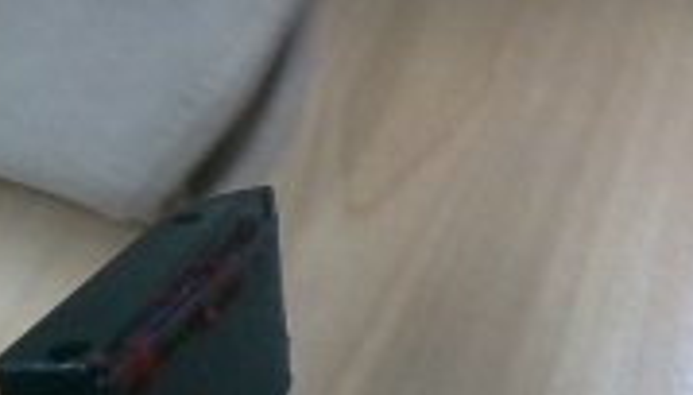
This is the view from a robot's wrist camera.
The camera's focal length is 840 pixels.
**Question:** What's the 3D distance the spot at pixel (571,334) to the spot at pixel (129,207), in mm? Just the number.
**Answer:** 69

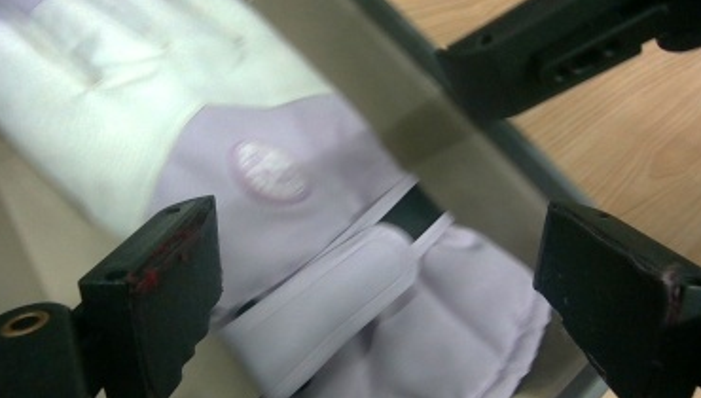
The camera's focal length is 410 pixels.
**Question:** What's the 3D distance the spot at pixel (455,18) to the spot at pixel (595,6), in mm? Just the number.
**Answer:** 263

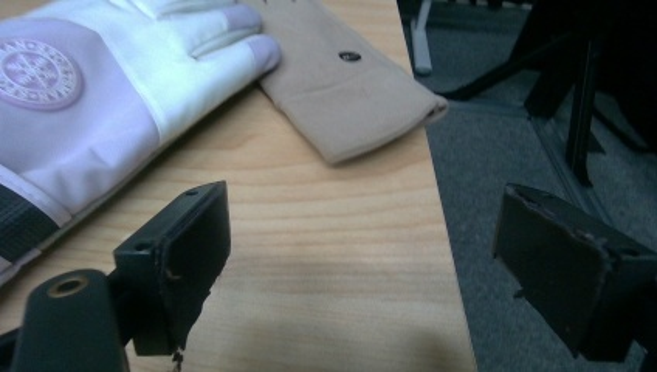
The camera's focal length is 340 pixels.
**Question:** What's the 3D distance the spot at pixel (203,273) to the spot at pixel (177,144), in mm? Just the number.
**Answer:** 111

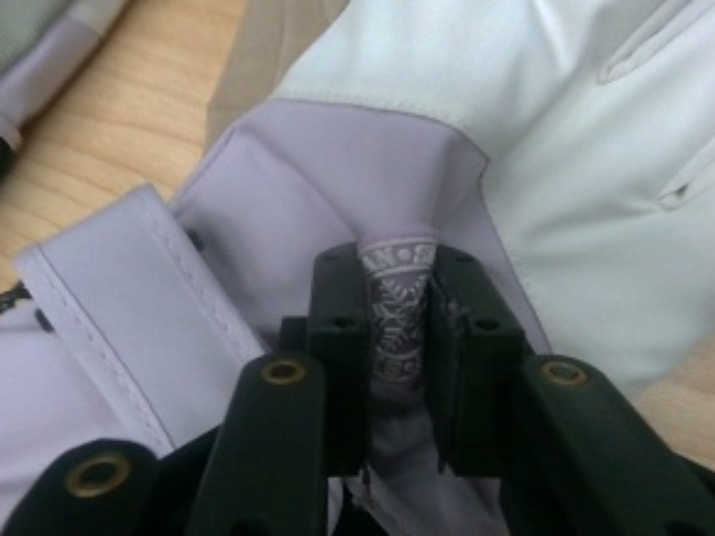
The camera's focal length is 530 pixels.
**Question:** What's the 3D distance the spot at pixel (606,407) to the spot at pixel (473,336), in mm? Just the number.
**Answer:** 19

